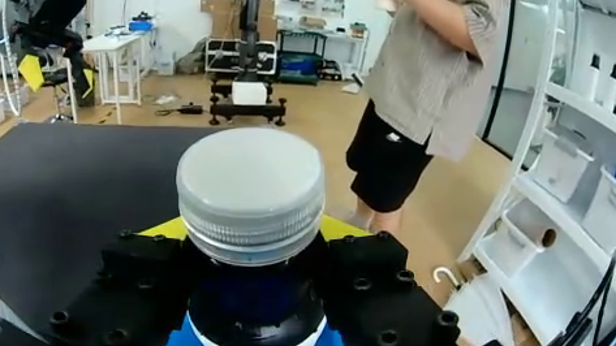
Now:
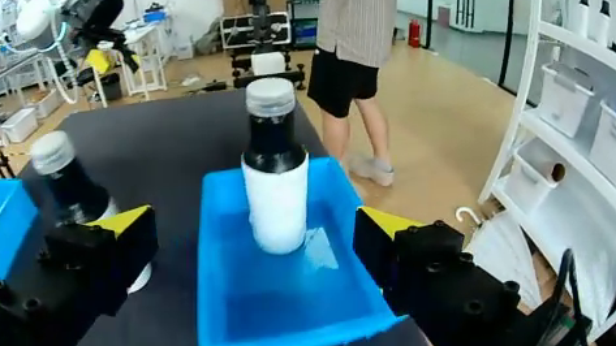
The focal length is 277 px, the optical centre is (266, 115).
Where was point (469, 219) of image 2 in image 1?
[447, 280]
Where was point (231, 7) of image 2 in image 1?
[220, 28]
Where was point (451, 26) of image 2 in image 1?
hidden
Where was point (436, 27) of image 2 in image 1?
hidden
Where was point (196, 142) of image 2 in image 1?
[151, 194]
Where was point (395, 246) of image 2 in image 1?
on the gripper
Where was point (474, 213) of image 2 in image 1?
[453, 274]
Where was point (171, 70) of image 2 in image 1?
[148, 85]
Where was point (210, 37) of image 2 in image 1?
[194, 56]
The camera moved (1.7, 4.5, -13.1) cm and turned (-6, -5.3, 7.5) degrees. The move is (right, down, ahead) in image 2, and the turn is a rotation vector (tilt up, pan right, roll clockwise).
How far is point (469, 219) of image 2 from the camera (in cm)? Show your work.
In image 1: (447, 280)
Lens distortion: too large to triangulate
Estimated depth ≈ 106.1 cm
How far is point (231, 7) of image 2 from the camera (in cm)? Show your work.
In image 1: (220, 28)
Lens distortion: too large to triangulate
Estimated depth ≈ 386.6 cm
